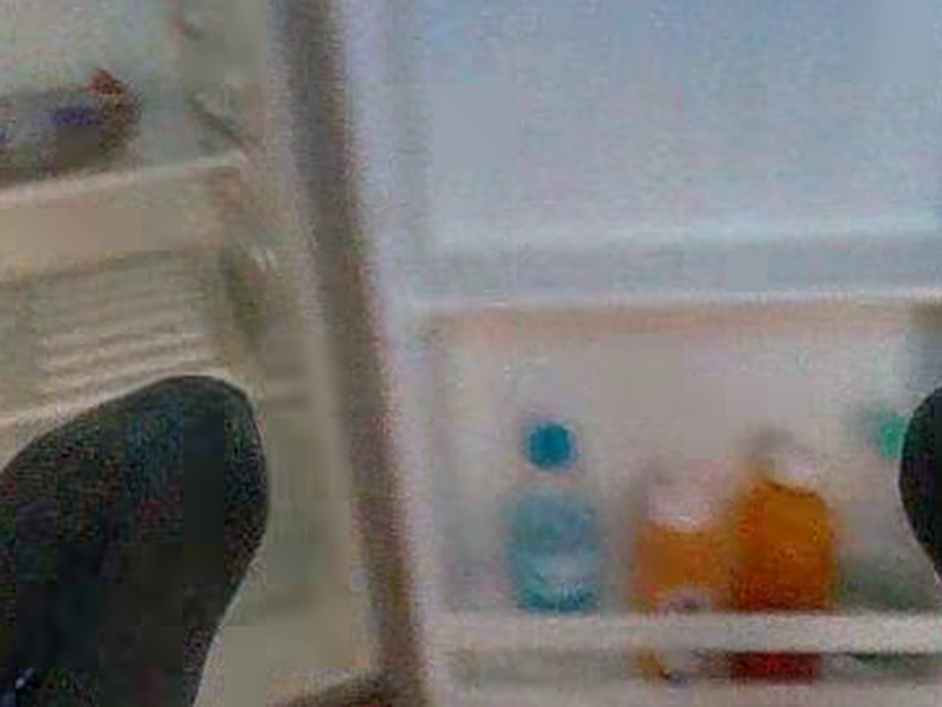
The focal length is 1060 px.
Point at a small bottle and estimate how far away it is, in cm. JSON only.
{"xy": [554, 533], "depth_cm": 65.6}
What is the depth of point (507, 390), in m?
0.626
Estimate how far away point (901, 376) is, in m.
0.607
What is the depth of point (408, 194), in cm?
55.2
